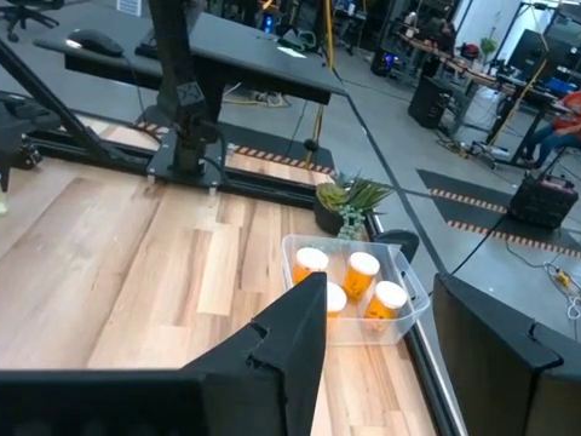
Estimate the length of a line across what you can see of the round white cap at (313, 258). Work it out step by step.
Physical size ≈ 4.6 cm
Edges: (296, 253), (327, 263)
Apparent size = sqrt((327 - 296)^2 + (263 - 253)^2) = 33 px
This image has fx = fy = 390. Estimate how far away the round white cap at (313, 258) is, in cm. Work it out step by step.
Depth = focal length * physical size / apparent size = 390 * 4.6 / 33 = 54.4 cm
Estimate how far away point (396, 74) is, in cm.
619.7
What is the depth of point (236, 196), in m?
0.749
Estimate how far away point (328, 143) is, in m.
3.641
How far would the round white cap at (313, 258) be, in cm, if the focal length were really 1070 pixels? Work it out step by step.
Depth = focal length * physical size / apparent size = 1070 * 4.6 / 33 = 149.2 cm
